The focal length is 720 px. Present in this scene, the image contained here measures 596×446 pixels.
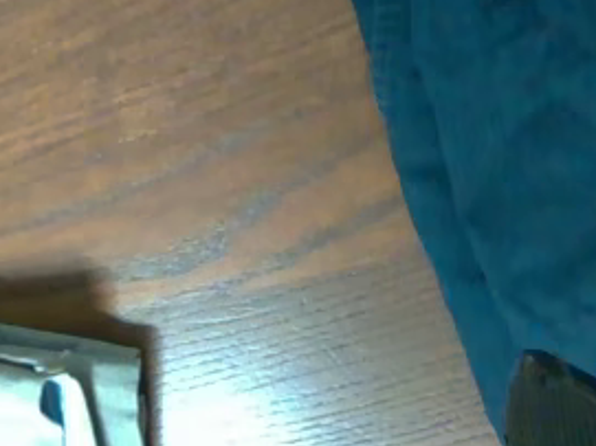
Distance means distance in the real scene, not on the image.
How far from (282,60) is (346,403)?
13.5 centimetres

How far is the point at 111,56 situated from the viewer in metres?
0.279

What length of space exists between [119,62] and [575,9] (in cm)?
16.4

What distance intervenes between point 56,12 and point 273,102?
98 mm

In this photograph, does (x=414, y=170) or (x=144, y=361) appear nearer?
(x=414, y=170)

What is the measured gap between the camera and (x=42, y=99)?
282 millimetres

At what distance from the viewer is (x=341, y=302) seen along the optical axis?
0.287m

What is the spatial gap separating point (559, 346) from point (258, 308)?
0.343 feet

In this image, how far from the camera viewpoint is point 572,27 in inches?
9.98

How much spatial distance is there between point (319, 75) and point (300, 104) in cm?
1.3

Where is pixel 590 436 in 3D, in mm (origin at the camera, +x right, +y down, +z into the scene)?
(30, 22, 85)

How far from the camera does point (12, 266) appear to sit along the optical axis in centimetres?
29.2

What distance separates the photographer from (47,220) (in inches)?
11.37

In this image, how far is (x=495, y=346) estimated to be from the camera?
27.4 cm

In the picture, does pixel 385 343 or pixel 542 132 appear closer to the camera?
pixel 542 132

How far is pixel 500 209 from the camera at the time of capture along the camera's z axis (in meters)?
0.261

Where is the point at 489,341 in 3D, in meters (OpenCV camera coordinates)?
(0.065, 0.041, 0.275)

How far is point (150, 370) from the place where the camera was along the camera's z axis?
295 millimetres

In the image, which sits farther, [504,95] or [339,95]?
[339,95]

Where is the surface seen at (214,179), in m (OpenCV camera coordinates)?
(-0.034, -0.018, 0.283)

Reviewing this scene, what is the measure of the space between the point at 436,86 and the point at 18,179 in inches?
6.67
